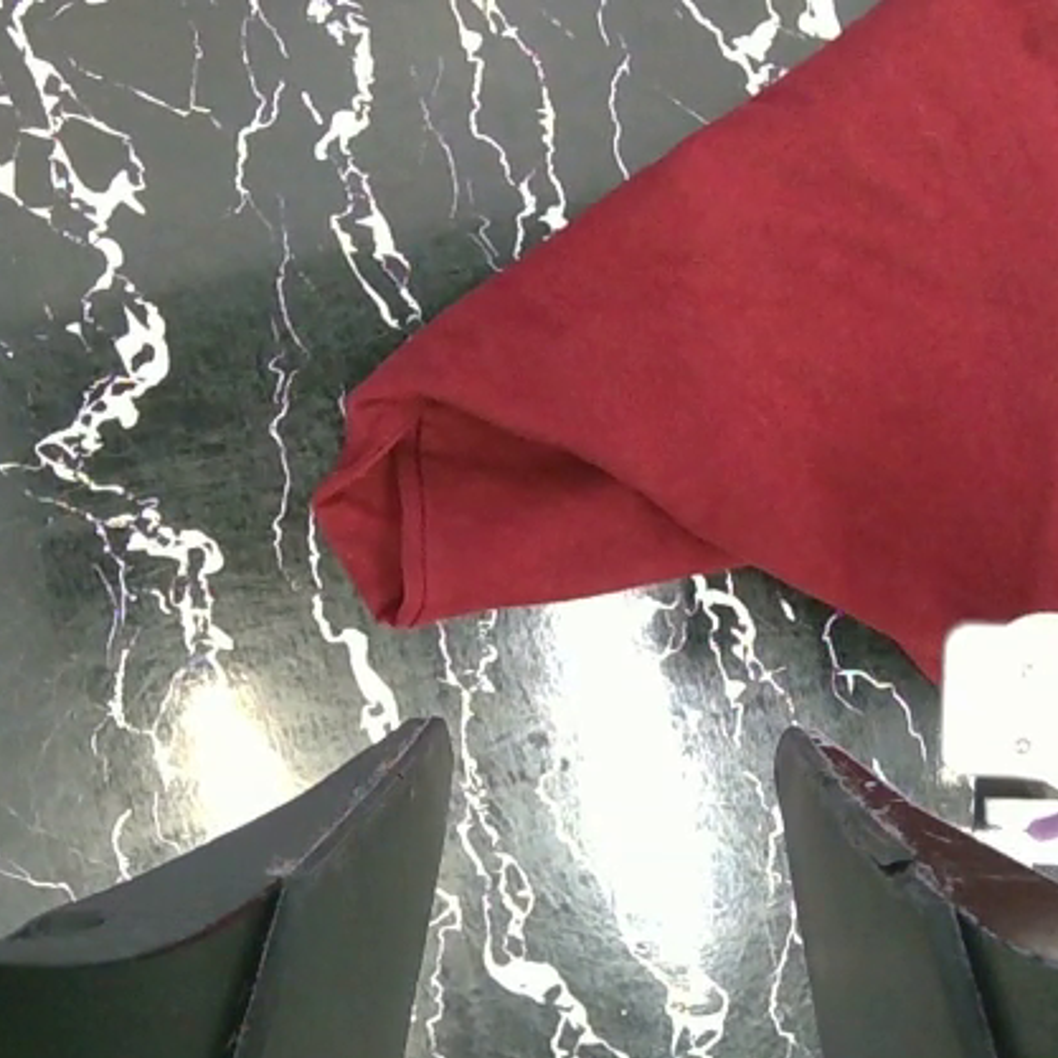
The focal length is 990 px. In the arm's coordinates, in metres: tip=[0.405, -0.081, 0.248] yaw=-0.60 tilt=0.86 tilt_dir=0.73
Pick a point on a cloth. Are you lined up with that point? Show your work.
Cloth: pixel (952, 341)
Where the gripper would land, going straight down: (457, 642)
Gap right in the image ≈ 0.193 m
Gap up in the image ≈ 0.121 m
Image right, in the arm's axes = (cos(yaw), sin(yaw)) = (cos(-0.60), sin(-0.60)) = (0.825, -0.565)
Image up, in the arm's axes = (-sin(yaw), cos(yaw)) = (0.565, 0.825)
Move = gap right · image right + gap up · image up = 0.193 · (0.825, -0.565) + 0.121 · (0.565, 0.825) = (0.228, -0.009) m
Target = tip + move = (0.405, -0.081) + (0.228, -0.009) = (0.633, -0.090) m
Length of the move = √(0.228² + (-0.009)²) = 0.228 m
Lined up (within 0.02 m)? 0.228 ≥ 0.02, so no
